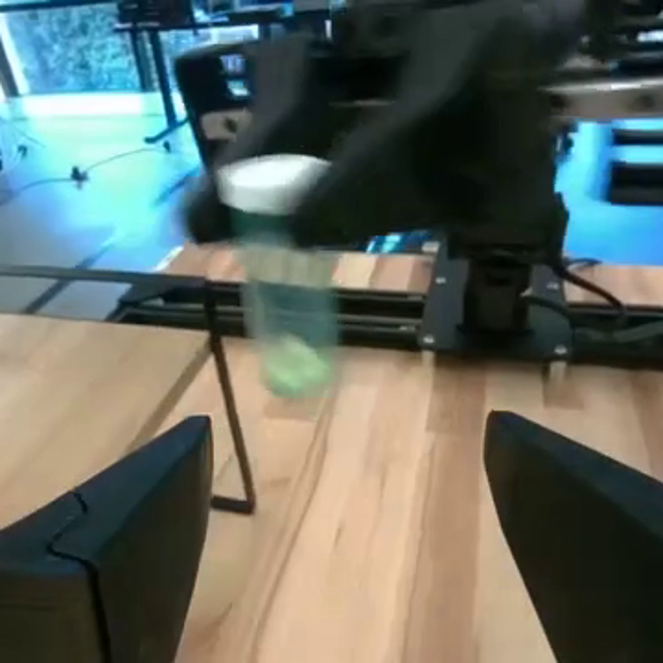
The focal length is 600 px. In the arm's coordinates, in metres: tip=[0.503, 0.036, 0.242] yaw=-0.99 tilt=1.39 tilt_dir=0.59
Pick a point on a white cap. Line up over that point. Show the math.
White cap: pixel (264, 183)
Going straight down, the gripper lands: below the picture
Offset right in the picture ≈ -0.014 m
Offset up in the picture ≈ 0.053 m
Picture right, in the arm's axes = (cos(yaw), sin(yaw)) = (cos(-0.99), sin(-0.99)) = (0.549, -0.836)
Picture up, in the arm's axes = (-sin(yaw), cos(yaw)) = (0.836, 0.549)
Move = offset right × picture right + offset up × picture up = -0.014 × (0.549, -0.836) + 0.053 × (0.836, 0.549) = (0.037, 0.041) m
New position = tip + move = (0.503, 0.036) + (0.037, 0.041) = (0.540, 0.077) m
Length of the move = √(0.037² + 0.041²) = 0.055 m
Already lined up (within 0.02 m)? 0.055 ≥ 0.02, so no
